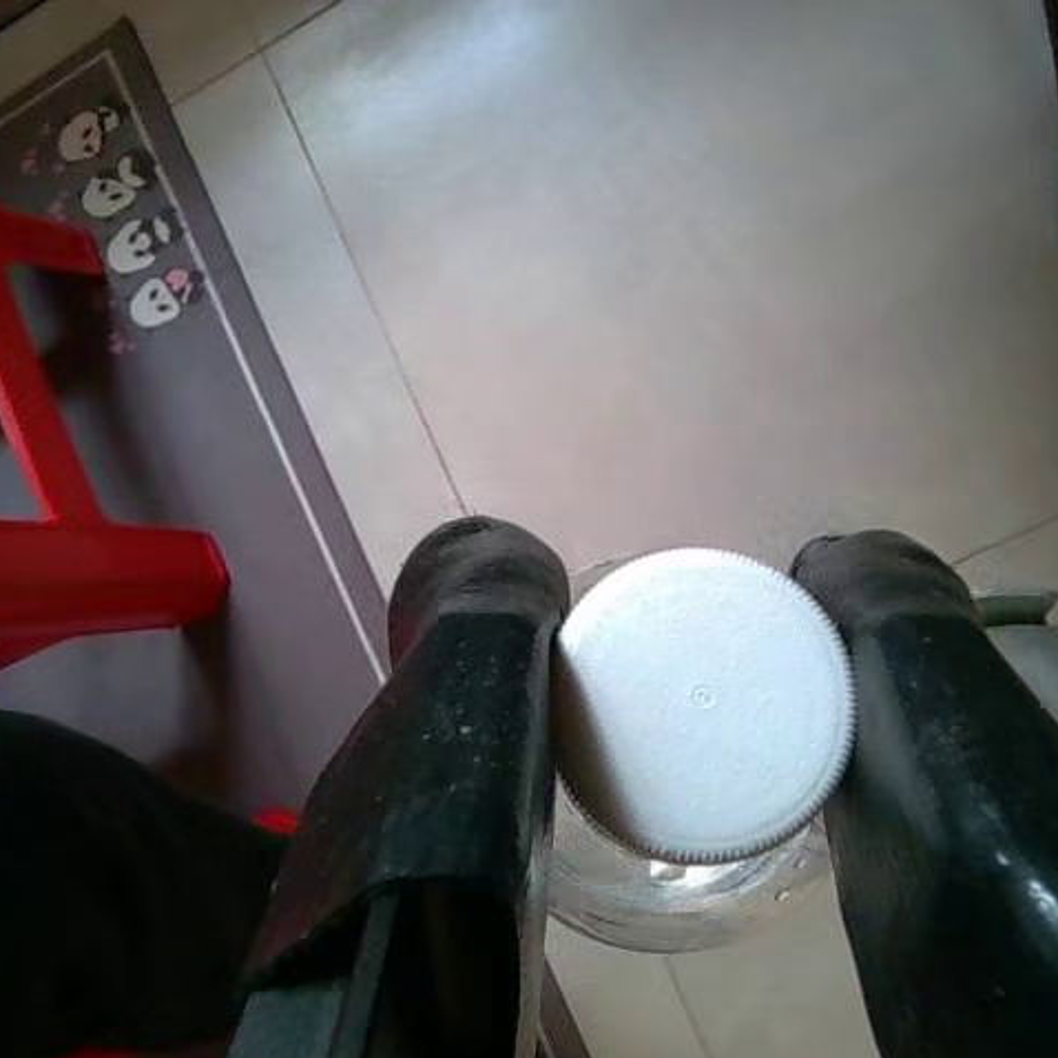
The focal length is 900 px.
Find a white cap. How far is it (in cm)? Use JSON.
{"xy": [707, 707], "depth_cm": 7.6}
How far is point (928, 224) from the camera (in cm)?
63.5
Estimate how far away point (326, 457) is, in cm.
72.7
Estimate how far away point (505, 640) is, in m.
0.07
